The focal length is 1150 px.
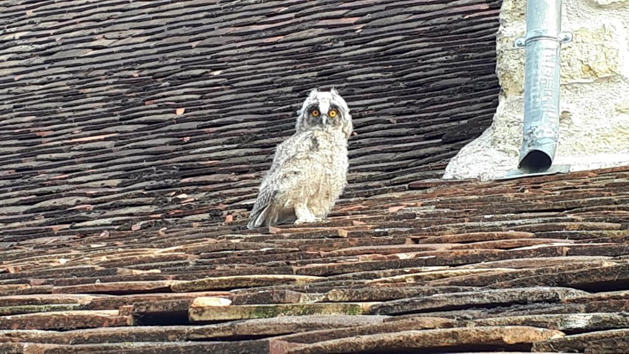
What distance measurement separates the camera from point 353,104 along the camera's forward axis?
767 centimetres

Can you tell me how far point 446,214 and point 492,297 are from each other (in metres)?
1.93

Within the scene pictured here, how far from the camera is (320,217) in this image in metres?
6.03

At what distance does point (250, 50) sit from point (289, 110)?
1.18 meters

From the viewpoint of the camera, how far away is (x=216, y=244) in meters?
4.99

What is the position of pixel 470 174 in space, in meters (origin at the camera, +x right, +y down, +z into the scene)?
(0.85, -0.01, 6.30)

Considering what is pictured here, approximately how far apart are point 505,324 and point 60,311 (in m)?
1.66

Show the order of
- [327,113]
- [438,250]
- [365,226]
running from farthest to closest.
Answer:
[327,113] → [365,226] → [438,250]

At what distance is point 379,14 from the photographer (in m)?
8.84

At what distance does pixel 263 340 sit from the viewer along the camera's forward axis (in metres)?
2.84

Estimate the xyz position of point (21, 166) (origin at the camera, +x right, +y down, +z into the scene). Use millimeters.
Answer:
(-2069, -71, 8133)

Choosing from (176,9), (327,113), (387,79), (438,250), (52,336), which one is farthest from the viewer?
(176,9)

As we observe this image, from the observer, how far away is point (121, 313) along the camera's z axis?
3572 mm

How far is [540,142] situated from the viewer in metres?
5.87

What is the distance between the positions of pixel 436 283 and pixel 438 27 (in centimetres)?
508

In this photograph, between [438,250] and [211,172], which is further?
[211,172]

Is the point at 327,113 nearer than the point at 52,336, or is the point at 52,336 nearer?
the point at 52,336

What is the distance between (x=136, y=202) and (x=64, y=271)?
89.7 inches

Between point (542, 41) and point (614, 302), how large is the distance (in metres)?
3.44

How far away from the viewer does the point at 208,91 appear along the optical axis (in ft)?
27.6

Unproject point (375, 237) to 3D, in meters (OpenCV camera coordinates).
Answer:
(0.24, 0.24, 4.59)

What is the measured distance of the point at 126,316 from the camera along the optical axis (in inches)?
139

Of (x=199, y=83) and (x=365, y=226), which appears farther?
(x=199, y=83)
